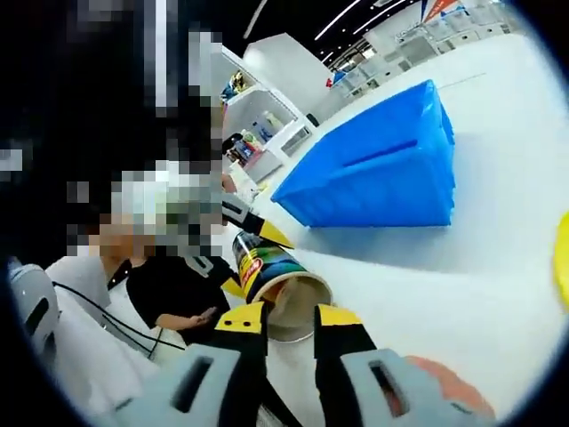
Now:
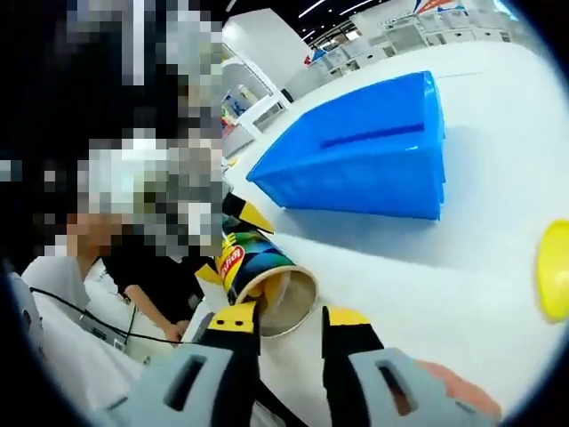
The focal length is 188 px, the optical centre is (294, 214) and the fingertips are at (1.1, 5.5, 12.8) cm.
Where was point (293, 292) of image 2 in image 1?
[309, 301]
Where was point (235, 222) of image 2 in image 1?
[258, 240]
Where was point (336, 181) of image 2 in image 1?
[351, 197]
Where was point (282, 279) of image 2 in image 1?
[294, 285]
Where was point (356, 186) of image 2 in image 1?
[369, 200]
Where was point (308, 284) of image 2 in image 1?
[321, 291]
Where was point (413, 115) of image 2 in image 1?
[418, 126]
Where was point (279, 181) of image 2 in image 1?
[301, 201]
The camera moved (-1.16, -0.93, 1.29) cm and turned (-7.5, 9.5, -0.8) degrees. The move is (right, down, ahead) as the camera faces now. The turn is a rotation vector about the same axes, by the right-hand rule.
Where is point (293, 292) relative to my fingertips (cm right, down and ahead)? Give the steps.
Same point in image 1: (309, 301)
Lens distortion: too large to triangulate
Depth ≈ 15.6 cm
Right of the camera ≈ -0.1 cm
Down from the camera ≈ 6.9 cm
Offset = (right, down, depth) - fingertips = (-0.1, 6.9, 15.6) - (1.1, 5.5, 12.8) = (-1.2, 1.4, 2.8) cm
If I closed now, would that point be between the fingertips? no
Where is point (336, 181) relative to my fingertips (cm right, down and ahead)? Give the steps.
Same point in image 1: (351, 197)
Lens distortion: small
Without the rotation = (351, 197) rotated by (7.5, -9.5, 0.8) degrees = (319, 173)
Disparity in x = 319 - 336 = -17 px
Pixels from centre = 319 - 294 = 25 px
Depth = (focal length · move right - pixels from centre · move ahead) / disparity = (188 · (-1.16) - 25 · 1.29) / (-17) = (-218.08 - 32.25) / (-17) = -250.33 / (-17) = 14.7 cm
Right of the camera = (x - centre x) · depth / focal length = (336 - 294) · 14.7 / 188 = 3.3 cm
Down from the camera = (y - centre y) · depth / focal length = (181 - 214) · 14.7 / 188 = -2.6 cm
Offset = (right, down, depth) - fingertips = (3.3, -2.6, 14.7) - (1.1, 5.5, 12.8) = (2.2, -8.1, 1.9) cm
If I closed now, would that point be between the fingertips? no
